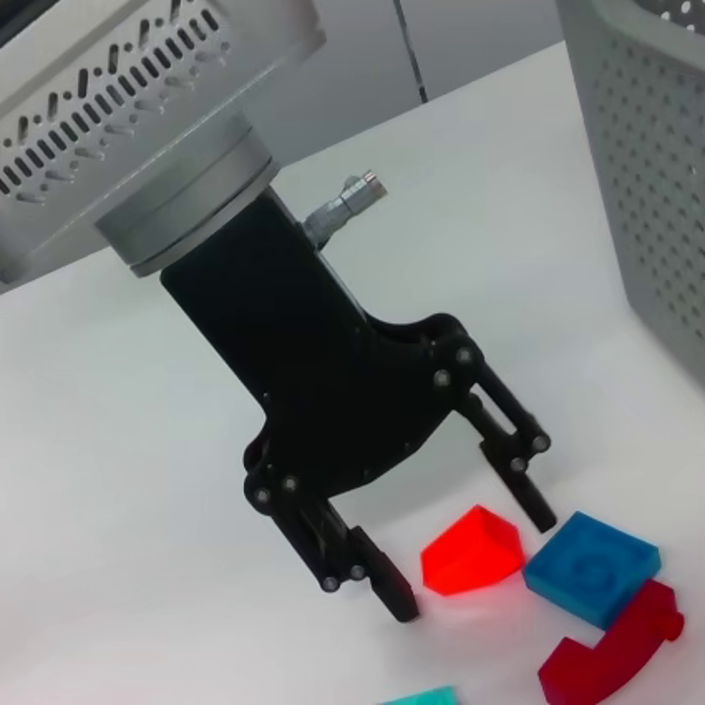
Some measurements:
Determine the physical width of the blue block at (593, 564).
approx. 1.3 inches
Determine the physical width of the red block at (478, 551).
approx. 0.9 inches
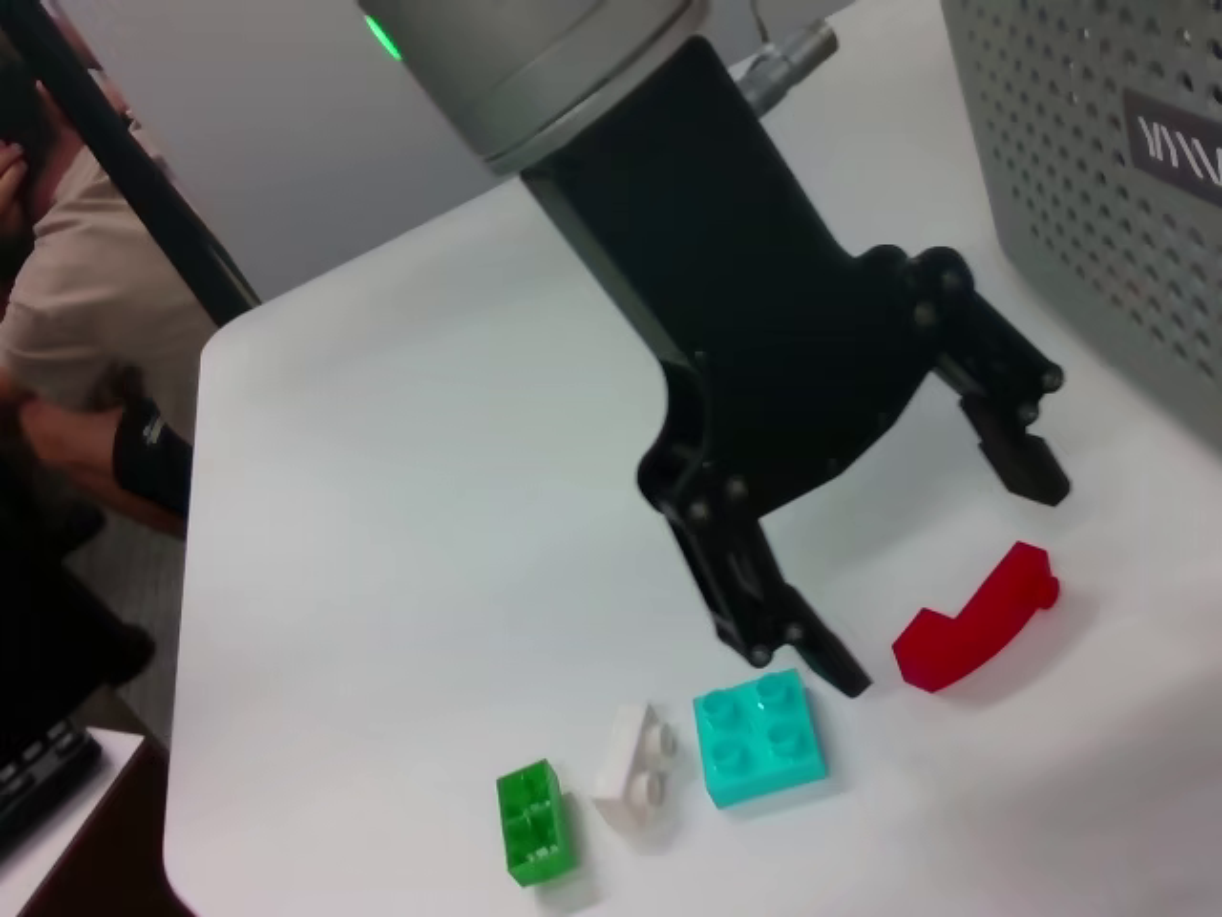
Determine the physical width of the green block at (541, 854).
approx. 0.7 inches
